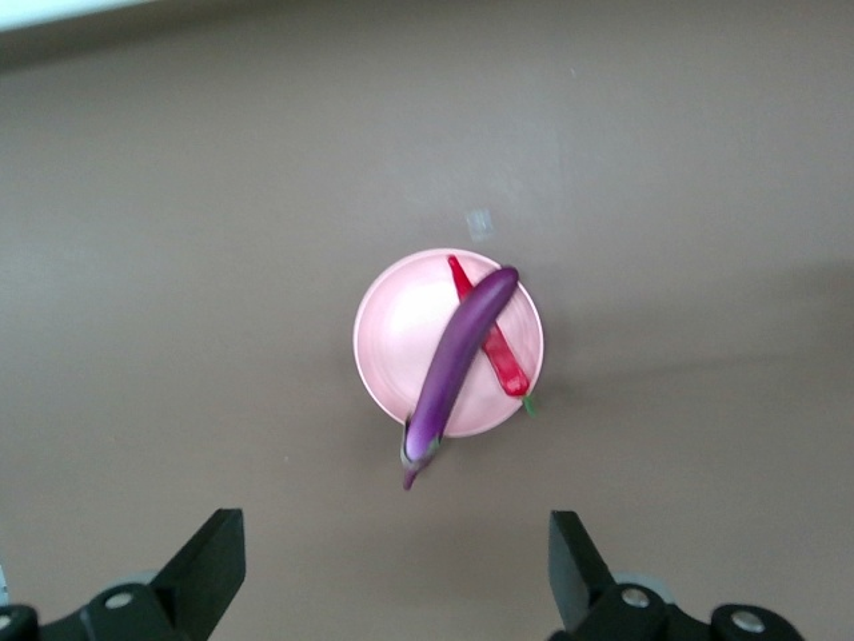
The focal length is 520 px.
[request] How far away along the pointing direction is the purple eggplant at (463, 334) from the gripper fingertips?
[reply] 34.6 cm
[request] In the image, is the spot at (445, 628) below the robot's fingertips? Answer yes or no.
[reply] Yes
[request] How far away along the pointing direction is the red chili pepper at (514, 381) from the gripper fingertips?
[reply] 35.8 cm
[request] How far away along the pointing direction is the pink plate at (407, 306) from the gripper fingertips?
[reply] 39.9 cm
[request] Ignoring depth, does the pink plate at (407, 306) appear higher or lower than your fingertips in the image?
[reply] Higher
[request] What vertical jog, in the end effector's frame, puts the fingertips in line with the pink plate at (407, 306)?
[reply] 4.9 cm up
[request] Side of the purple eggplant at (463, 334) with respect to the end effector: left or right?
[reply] Right
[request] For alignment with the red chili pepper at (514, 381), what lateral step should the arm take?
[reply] 9.4 cm right
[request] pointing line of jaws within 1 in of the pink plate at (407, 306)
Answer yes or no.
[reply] No
